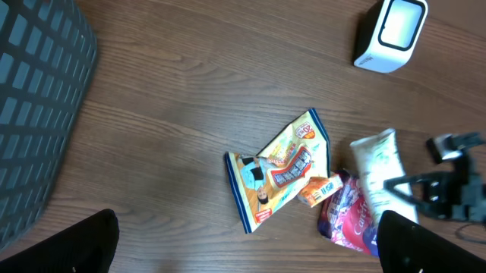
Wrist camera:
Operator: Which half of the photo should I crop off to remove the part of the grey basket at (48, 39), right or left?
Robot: Left.
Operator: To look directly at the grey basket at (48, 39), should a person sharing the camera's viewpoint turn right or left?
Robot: Left.
